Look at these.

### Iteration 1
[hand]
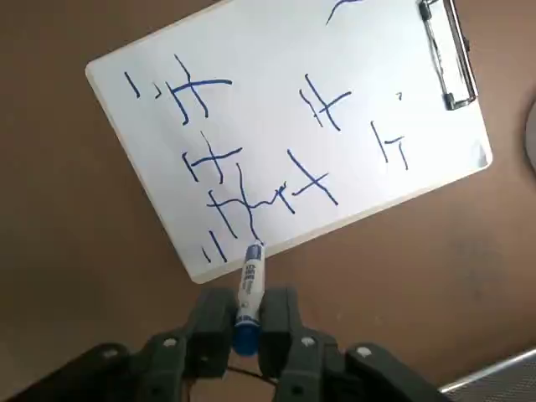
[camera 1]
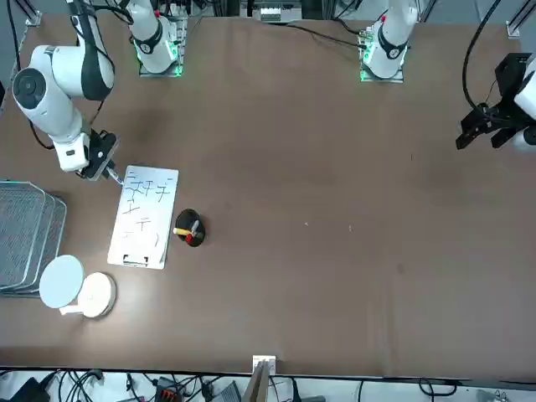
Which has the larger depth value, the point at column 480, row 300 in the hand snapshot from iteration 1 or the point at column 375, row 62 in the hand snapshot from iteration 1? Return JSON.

{"answer": "point at column 480, row 300 in the hand snapshot from iteration 1"}

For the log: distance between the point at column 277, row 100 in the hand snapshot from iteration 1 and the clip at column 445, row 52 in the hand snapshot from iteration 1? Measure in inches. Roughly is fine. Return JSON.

{"answer_in": 6}


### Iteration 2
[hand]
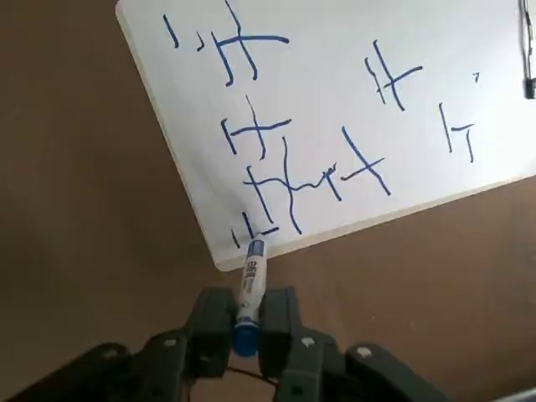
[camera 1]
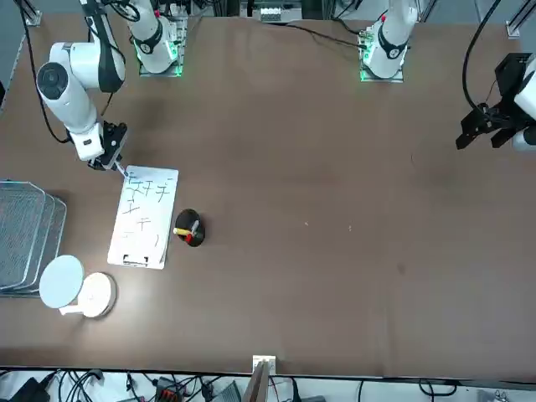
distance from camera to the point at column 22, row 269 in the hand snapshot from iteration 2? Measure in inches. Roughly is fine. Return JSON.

{"answer_in": 11}


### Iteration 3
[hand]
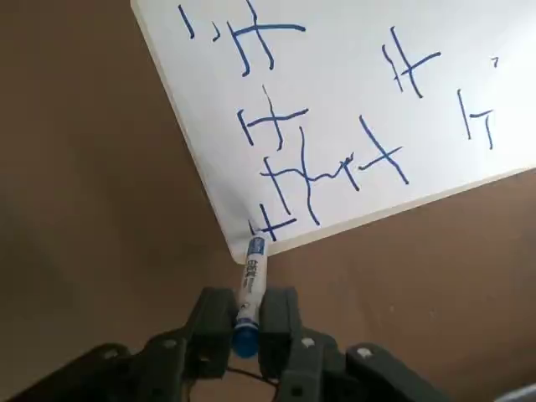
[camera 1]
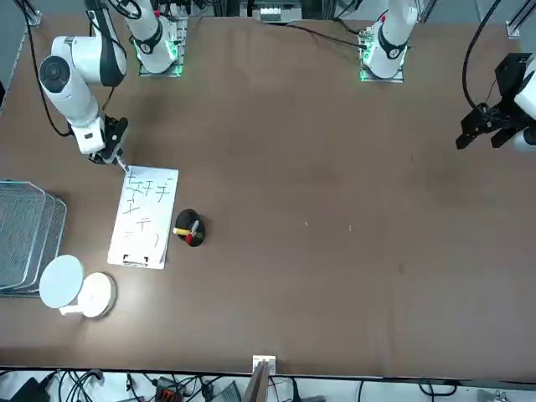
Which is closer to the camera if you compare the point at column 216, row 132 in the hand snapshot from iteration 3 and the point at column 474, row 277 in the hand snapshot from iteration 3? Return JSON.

{"answer": "point at column 216, row 132 in the hand snapshot from iteration 3"}

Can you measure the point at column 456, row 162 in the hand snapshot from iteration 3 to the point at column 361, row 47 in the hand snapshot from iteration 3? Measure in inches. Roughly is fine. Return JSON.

{"answer_in": 5}

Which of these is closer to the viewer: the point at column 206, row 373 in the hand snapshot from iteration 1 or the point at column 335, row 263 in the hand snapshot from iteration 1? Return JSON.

{"answer": "point at column 206, row 373 in the hand snapshot from iteration 1"}

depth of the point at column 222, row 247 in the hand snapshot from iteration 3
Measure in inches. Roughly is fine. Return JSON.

{"answer_in": 11}

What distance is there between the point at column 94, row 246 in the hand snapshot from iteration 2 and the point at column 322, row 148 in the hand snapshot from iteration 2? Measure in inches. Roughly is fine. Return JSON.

{"answer_in": 8}

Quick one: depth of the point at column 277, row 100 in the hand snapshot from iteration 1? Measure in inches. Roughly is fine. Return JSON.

{"answer_in": 11}

